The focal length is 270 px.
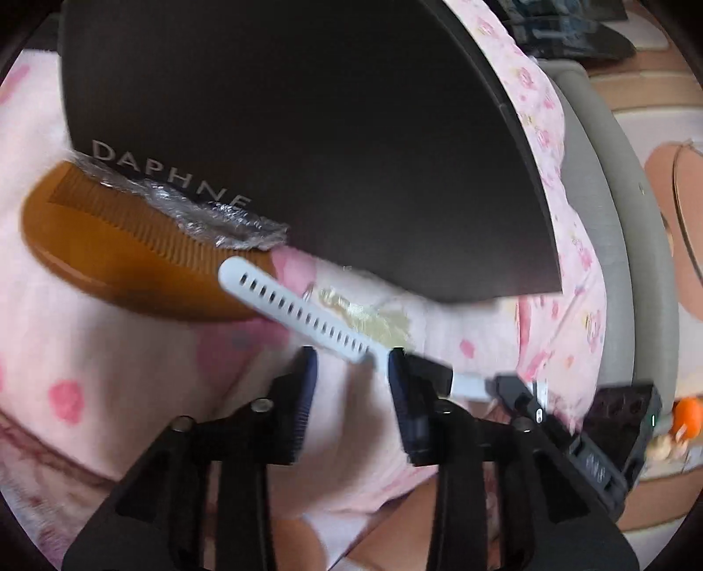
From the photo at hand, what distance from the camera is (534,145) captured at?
525mm

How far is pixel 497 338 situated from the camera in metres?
0.270

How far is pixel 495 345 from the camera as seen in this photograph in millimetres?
267
